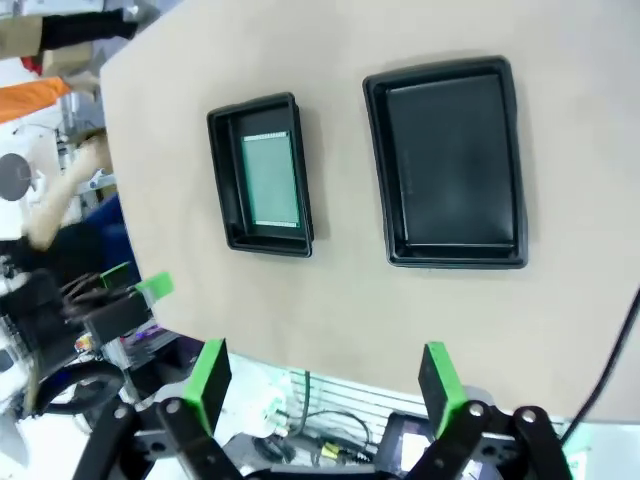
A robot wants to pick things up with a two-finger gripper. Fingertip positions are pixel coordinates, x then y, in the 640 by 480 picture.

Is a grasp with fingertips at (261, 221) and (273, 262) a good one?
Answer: Yes

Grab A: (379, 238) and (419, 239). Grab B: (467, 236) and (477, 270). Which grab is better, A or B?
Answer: B

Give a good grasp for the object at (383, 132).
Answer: [[498, 161], [531, 160]]

